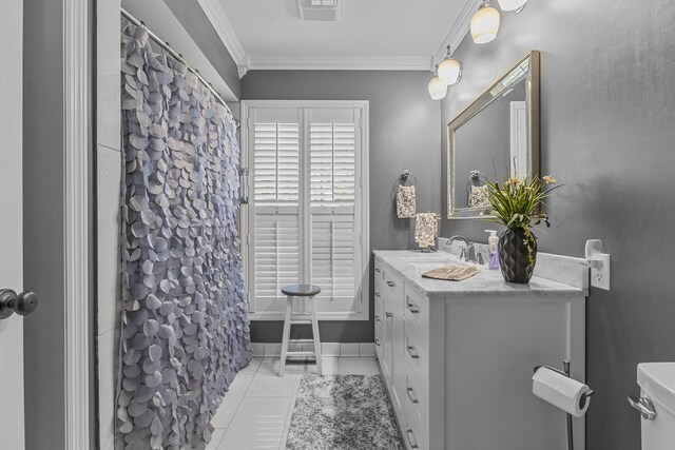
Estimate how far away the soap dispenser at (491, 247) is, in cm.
189.3
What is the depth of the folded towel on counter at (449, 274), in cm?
160.4
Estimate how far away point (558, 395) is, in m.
1.07
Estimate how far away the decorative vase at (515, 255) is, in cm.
141.3
